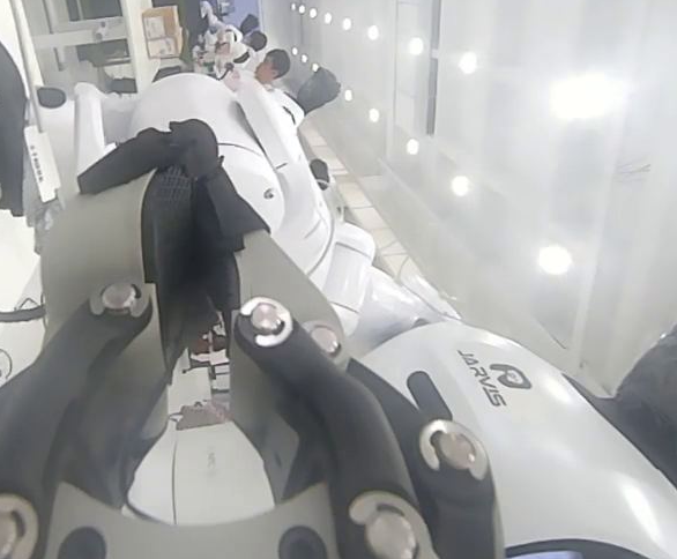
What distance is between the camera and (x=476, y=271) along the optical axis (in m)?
6.394

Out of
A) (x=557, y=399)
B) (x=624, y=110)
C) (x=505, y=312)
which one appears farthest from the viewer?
(x=505, y=312)

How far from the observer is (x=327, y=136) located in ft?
22.897

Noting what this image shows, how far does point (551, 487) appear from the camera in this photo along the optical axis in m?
0.507

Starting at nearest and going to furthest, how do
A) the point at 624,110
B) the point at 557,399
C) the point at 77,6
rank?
the point at 557,399 < the point at 77,6 < the point at 624,110

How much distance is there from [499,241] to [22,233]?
5.908m

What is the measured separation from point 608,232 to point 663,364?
16.193ft

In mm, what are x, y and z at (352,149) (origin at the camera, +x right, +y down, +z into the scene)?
(125, -1793, 6984)

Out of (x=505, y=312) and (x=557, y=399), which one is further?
(x=505, y=312)

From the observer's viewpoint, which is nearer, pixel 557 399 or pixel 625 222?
pixel 557 399

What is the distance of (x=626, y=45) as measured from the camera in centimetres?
461.0

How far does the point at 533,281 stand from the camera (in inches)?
234.24

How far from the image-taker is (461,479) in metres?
0.078

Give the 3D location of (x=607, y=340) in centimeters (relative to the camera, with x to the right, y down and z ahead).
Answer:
(220.0, 42.1, 546.5)

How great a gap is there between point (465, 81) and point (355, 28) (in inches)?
63.89

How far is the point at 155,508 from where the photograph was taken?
50.5 cm

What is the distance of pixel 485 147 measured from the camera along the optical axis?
600.1cm

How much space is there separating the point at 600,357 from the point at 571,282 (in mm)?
677

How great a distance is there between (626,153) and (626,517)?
4971 mm

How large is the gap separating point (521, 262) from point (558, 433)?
569.3cm

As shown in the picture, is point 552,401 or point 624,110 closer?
point 552,401

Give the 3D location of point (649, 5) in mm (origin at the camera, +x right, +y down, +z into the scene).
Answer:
(2305, -2178, 4403)

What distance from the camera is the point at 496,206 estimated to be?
6076 mm
